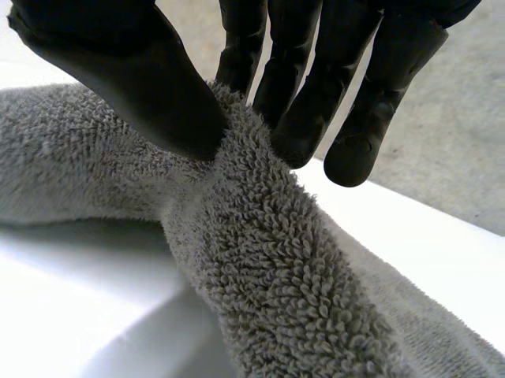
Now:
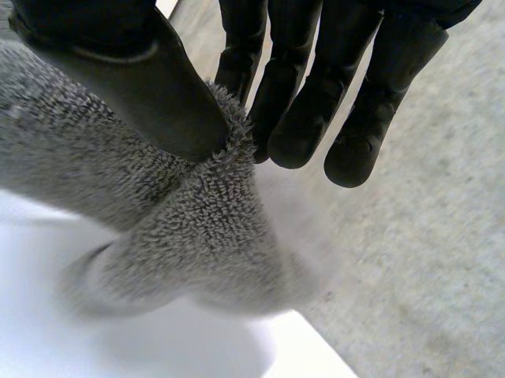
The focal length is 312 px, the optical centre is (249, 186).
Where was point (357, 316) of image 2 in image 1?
[428, 159]
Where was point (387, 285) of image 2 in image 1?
[450, 117]
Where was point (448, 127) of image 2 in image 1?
out of view
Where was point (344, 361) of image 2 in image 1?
[429, 205]
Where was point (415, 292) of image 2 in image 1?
[479, 111]
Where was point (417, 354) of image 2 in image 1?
[498, 167]
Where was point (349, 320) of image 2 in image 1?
[423, 166]
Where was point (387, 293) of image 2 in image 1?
[451, 124]
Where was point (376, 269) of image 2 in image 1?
[435, 107]
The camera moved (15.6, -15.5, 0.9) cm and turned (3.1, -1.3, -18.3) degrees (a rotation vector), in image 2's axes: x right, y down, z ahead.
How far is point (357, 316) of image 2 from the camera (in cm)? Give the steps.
Same point in image 1: (428, 159)
Lens distortion: small
Without the rotation = (428, 159) rotated by (-3.1, 1.3, 18.3) degrees = (434, 235)
Disparity in y = 235 - 316 = -81 px
Pixels from centre = 235 - 186 = 49 px
Depth = (focal length * move down - pixels from centre * move ahead) / disparity = (312 * (-15.5) - 49 * 0.9) / (-81) = (-4836 - 44.1) / (-81) = -4880.1 / (-81) = 60.2 cm
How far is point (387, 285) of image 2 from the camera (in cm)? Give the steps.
Same point in image 1: (450, 117)
Lens distortion: small
Without the rotation = (450, 117) rotated by (-3.1, 1.3, 18.3) degrees = (468, 201)
Disparity in y = 201 - 285 = -84 px
Pixels from centre = 201 - 186 = 15 px
Depth = (focal length * move down - pixels from centre * move ahead) / disparity = (312 * (-15.5) - 15 * 0.9) / (-84) = (-4836 - 13.5) / (-84) = -4849.5 / (-84) = 57.7 cm
